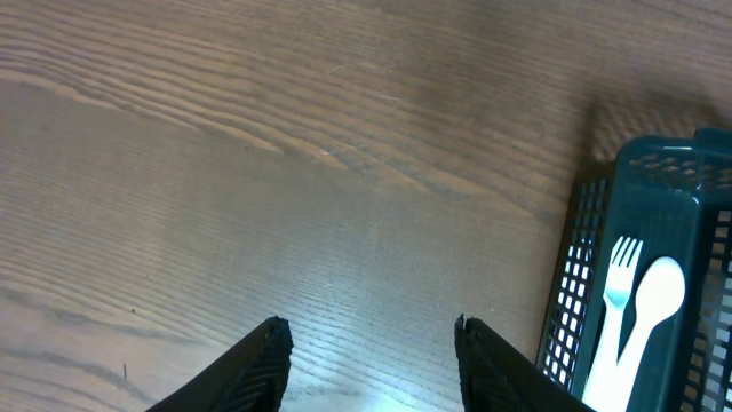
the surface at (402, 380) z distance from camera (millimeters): 316
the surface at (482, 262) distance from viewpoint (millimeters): 314
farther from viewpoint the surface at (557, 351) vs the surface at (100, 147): surface at (100, 147)
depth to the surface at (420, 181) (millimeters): 319
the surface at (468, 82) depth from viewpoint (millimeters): 318
